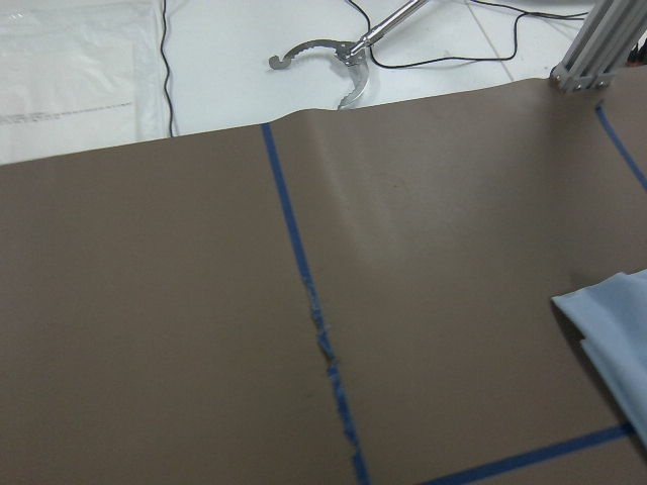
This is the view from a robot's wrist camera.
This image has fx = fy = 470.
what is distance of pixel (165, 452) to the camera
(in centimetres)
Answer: around 38.3 centimetres
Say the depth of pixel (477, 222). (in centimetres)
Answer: around 49.4 centimetres
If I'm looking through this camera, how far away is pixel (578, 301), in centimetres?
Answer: around 45.6 centimetres
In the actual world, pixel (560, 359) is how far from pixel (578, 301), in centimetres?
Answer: around 6.4 centimetres
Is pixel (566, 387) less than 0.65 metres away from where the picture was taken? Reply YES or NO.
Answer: YES
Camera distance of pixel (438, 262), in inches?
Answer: around 18.5 inches
